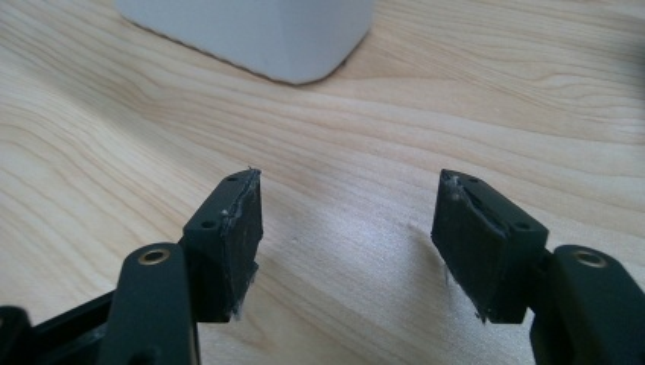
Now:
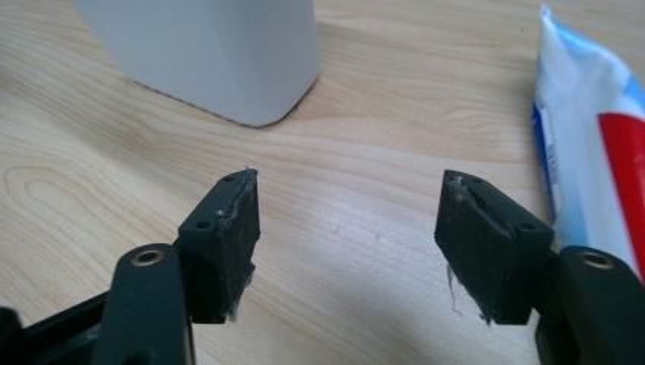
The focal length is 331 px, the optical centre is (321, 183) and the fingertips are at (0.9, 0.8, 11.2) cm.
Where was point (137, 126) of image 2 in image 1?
[136, 78]
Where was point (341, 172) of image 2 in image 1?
[410, 147]
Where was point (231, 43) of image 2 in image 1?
out of view
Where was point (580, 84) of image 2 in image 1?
out of view
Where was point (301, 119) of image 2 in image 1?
[352, 78]
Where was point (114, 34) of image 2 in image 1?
out of view
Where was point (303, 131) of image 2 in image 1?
[356, 93]
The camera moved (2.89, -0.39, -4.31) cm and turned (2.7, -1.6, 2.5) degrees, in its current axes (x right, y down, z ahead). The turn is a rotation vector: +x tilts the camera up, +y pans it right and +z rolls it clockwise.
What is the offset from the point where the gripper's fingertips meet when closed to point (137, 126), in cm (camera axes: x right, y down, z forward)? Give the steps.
In image 1: (136, 78)
Lens distortion: small
Without the rotation = (136, 78) rotated by (-2.7, 1.6, -2.5) degrees = (146, 104)
Shift in y = 104 − 126 = -22 px
Pixels from centre = 104 − 183 = -79 px
Depth = (focal length × move down − pixels from centre × move ahead) ÷ shift = (331 × (-0.39) − (-79) × (-4.31)) ÷ (-22) = (-129.09 − 340.49) ÷ (-22) = -469.58 ÷ (-22) = 21.3 cm
Right of the camera = (x − centre x) × depth ÷ focal length = (137 − 321) × 21.3 ÷ 331 = -11.8 cm
Down from the camera = (y − centre y) × depth ÷ focal length = (126 − 183) × 21.3 ÷ 331 = -3.7 cm
From the fingertips = (right, down, depth) − fingertips = (-11.8, -3.7, 21.3) − (0.9, 0.8, 11.2) = (-12.7, -4.5, 10.1) cm
Would the fingertips close on that exact spot? no
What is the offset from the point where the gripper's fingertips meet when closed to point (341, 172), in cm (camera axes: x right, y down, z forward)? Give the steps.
In image 1: (410, 147)
Lens distortion: small
Without the rotation = (410, 147) rotated by (-2.7, 1.6, -2.5) degrees = (418, 158)
Shift in x = 418 − 341 = 77 px
Pixels from centre = 418 − 321 = 97 px
Depth = (focal length × move right − pixels from centre × move ahead) ÷ shift = (331 × 2.89 − 97 × (-4.31)) ÷ 77 = (956.59 − (-418.07)) ÷ 77 = 1374.66 ÷ 77 = 17.9 cm
Right of the camera = (x − centre x) × depth ÷ focal length = (341 − 321) × 17.9 ÷ 331 = 1.1 cm
Down from the camera = (y − centre y) × depth ÷ focal length = (172 − 183) × 17.9 ÷ 331 = -0.6 cm
From the fingertips = (right, down, depth) − fingertips = (1.1, -0.6, 17.9) − (0.9, 0.8, 11.2) = (0.2, -1.4, 6.7) cm
Would the fingertips close on that exact spot? no
